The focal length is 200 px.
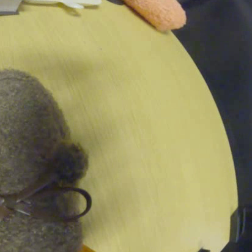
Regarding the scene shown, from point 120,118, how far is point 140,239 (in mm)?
163

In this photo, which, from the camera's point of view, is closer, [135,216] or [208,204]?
[135,216]

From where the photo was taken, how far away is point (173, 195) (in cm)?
25.2

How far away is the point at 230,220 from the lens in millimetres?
359

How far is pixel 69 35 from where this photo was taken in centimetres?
25.4

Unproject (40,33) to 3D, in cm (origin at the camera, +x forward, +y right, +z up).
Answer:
(22.6, -9.8, 15.0)

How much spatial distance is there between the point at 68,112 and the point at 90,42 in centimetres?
14.8

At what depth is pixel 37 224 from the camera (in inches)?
3.03

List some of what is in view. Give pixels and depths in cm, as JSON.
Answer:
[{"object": "thin brown ribbon bow", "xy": [1, 209], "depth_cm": 7.2}]

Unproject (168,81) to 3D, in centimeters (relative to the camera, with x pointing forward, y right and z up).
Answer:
(35.3, 8.0, 9.5)

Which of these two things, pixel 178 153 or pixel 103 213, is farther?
pixel 178 153

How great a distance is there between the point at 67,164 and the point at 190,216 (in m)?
0.25

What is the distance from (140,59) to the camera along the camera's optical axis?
0.33 m

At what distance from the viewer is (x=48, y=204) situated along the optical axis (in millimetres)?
84

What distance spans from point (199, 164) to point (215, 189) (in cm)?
7.8

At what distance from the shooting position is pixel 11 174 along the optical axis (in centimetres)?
8.5

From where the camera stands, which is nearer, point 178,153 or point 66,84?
point 66,84

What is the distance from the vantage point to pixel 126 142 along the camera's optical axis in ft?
0.76
